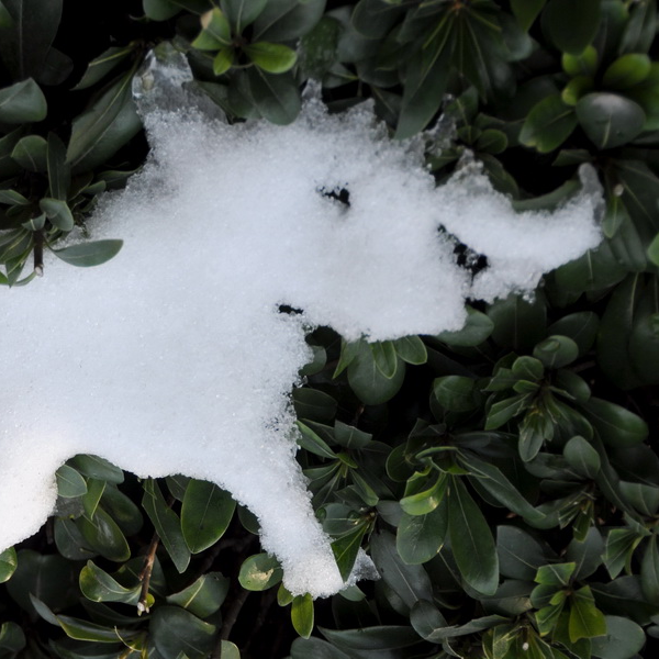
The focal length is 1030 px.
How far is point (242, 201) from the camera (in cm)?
47.4
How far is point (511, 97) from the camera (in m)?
0.44
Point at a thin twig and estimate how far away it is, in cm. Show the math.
Position in the image: (146, 576)
Edges: (140, 614), (155, 533)
Size in the image = sqrt((155 - 140)**2 + (614 - 533)**2) = 82 px
Physical size ~ 4.4 cm
Depth = focal length * physical size / size in the image = 1030 * 4.4 / 82 = 55.3 cm
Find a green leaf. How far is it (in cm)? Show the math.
Position in the image: (471, 540)
Edges: (453, 477), (489, 594)
Size in the image = sqrt((489 - 453)**2 + (594 - 477)**2) = 122 px
Physical size ~ 5.8 cm
Depth = focal length * physical size / size in the image = 1030 * 5.8 / 122 = 49.0 cm
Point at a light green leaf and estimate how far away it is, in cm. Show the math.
Position in the image: (204, 514)
Edges: (197, 553), (210, 482)
Size in the image = sqrt((210 - 197)**2 + (553 - 482)**2) = 72 px
Physical size ~ 3.6 cm
Depth = focal length * physical size / size in the image = 1030 * 3.6 / 72 = 51.5 cm
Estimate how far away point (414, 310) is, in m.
0.47
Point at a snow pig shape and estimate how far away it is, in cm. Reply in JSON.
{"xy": [179, 326], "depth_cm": 49.7}
